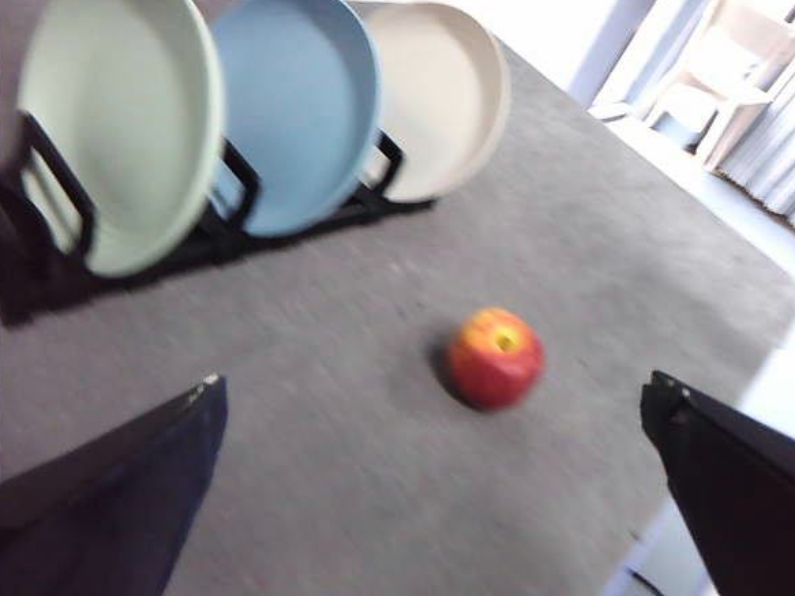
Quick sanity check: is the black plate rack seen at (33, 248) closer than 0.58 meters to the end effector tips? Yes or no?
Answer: yes
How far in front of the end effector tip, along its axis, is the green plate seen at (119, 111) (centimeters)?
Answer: 33.8 centimeters
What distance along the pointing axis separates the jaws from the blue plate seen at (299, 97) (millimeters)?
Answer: 419 millimeters
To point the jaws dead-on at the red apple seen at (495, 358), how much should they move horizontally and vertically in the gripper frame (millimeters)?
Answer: right 43 millimeters / down 151 millimeters
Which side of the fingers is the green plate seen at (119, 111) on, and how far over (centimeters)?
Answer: left 22.6 centimeters
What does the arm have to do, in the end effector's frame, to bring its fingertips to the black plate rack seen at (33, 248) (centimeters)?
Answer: left 26.9 centimeters / down 6.0 centimeters / forward 27.7 centimeters
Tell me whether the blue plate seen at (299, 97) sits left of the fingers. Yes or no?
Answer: yes
